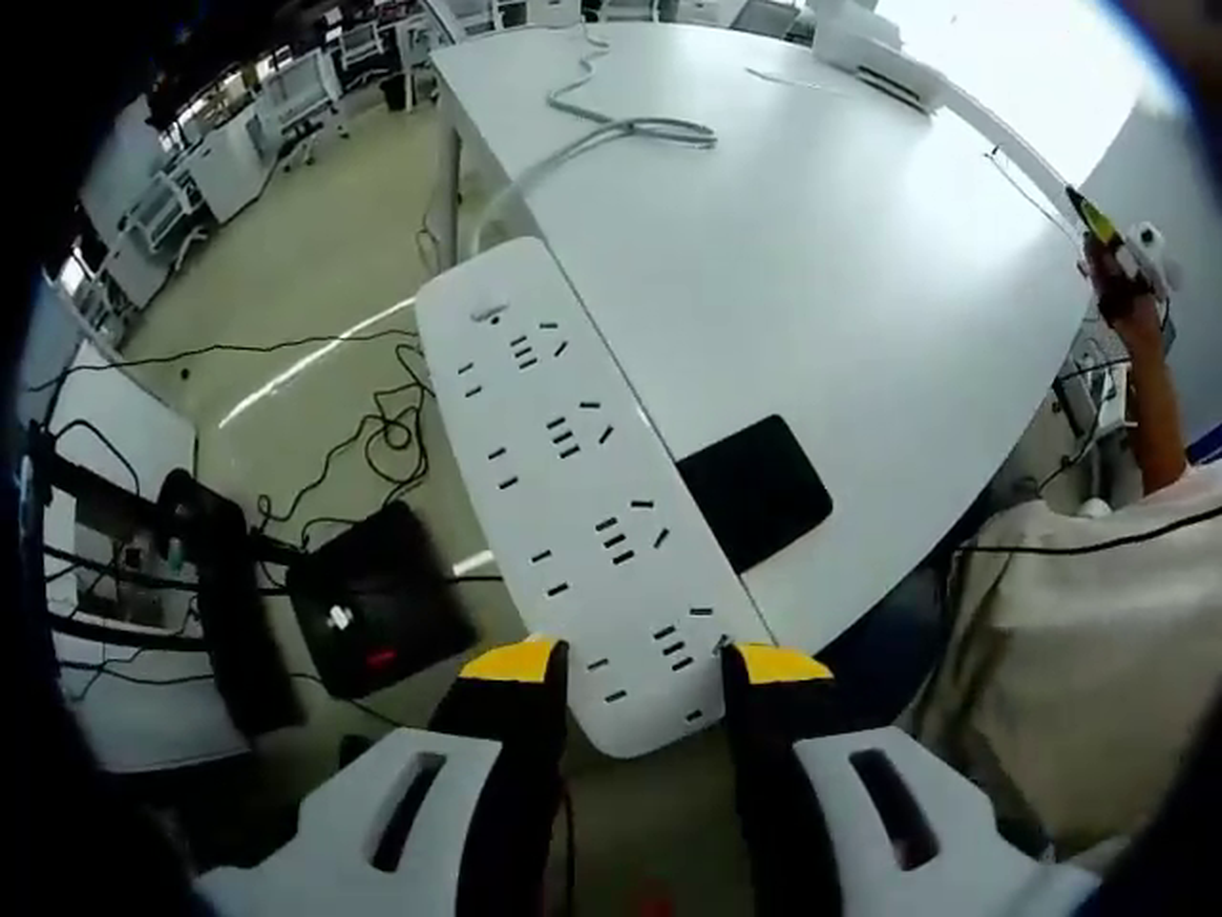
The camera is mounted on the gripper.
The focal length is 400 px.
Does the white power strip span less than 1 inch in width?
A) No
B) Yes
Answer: A
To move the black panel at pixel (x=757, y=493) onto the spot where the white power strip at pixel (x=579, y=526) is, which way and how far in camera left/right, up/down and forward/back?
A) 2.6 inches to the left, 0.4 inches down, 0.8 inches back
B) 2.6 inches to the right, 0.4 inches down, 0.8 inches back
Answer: A
